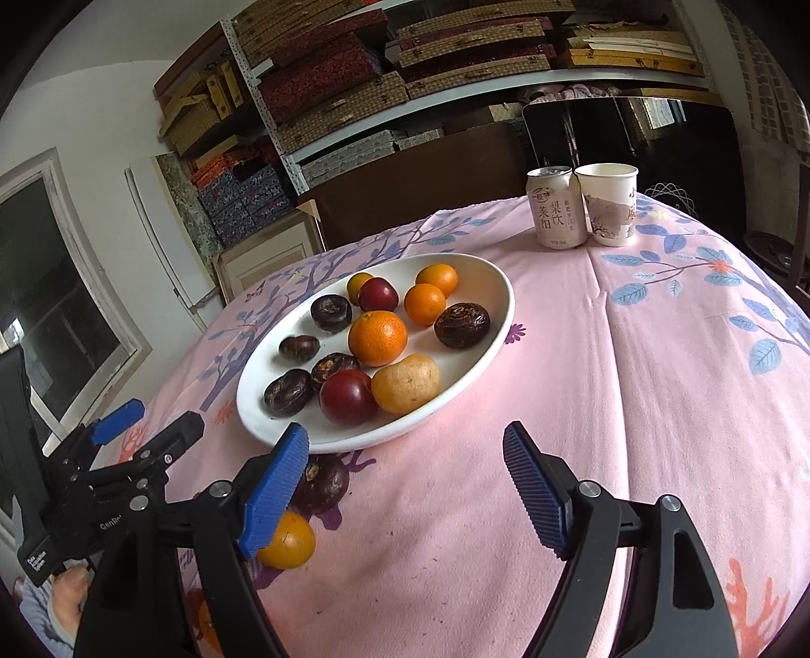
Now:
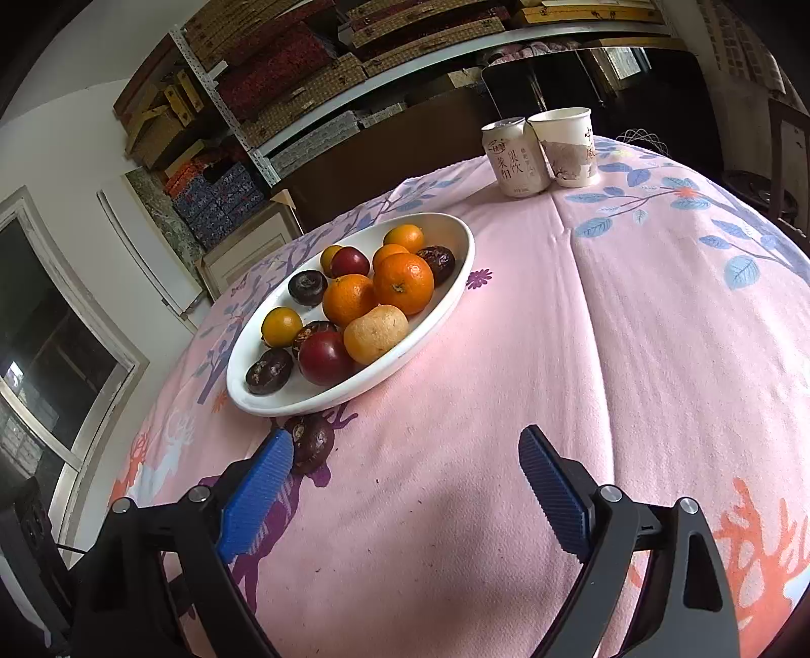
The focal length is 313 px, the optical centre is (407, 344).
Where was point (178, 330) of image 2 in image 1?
[186, 324]
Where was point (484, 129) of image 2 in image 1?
[529, 175]
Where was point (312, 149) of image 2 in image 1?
[344, 163]
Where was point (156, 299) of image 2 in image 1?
[168, 288]
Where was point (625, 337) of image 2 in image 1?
[652, 415]
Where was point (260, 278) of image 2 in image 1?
[278, 289]
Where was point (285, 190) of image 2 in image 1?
[312, 200]
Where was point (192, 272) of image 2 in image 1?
[207, 267]
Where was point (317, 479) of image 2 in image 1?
[326, 520]
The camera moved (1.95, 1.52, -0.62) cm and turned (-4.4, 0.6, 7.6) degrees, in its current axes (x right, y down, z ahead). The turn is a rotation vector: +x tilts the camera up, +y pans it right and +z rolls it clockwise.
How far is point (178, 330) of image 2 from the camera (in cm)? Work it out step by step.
In image 1: (186, 324)
Lens distortion: too large to triangulate
Depth by eye ≈ 120.1 cm
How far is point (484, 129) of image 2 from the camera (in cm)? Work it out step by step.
In image 1: (529, 175)
Lens distortion: too large to triangulate
Depth by eye ≈ 28.1 cm
